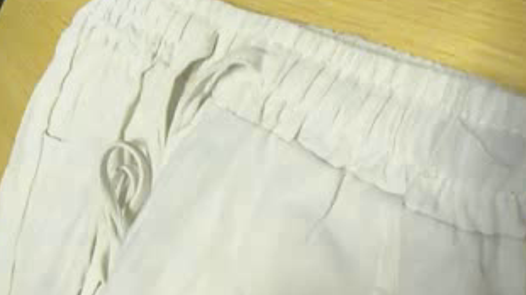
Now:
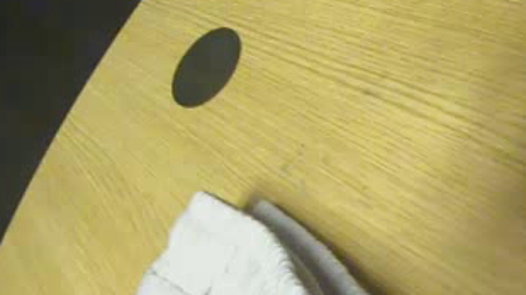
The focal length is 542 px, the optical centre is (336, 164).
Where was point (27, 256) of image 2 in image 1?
out of view
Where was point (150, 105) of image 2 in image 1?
out of view
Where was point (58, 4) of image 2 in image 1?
out of view
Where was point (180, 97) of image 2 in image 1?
out of view
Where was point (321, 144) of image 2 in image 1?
out of view
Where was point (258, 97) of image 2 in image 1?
out of view
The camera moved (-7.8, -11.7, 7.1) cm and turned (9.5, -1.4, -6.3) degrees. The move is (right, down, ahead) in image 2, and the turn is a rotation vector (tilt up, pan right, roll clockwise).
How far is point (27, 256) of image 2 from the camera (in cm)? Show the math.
Same point in image 1: out of view, so can't triangulate
Depth ≈ 38.7 cm
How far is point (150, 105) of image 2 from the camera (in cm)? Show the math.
Same point in image 1: out of view, so can't triangulate
Depth ≈ 36.3 cm
